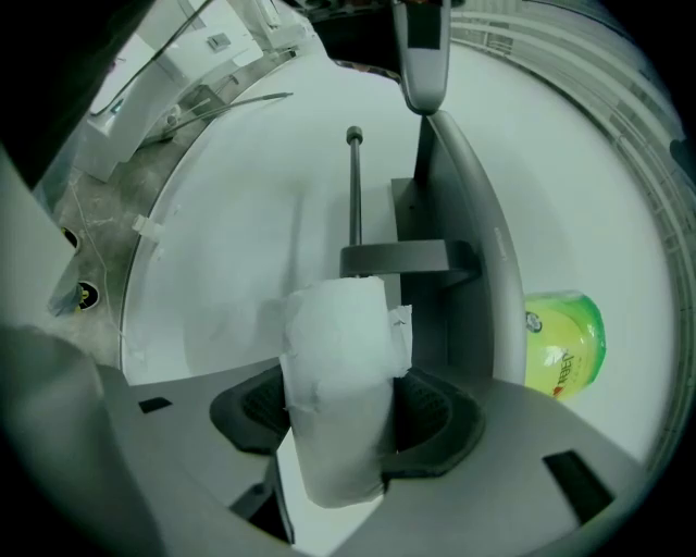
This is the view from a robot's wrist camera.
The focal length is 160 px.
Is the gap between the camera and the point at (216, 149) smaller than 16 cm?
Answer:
nope
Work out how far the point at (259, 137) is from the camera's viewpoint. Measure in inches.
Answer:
Its depth is about 13.0 in.
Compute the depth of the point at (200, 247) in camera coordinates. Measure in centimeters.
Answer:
Roughly 24.9 cm from the viewpoint.
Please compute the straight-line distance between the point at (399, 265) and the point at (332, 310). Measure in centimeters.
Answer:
That's roughly 4.4 cm.
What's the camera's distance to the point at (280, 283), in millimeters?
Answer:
Estimated at 188 mm.
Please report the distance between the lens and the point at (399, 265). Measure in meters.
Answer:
Somewhere near 0.086 m.
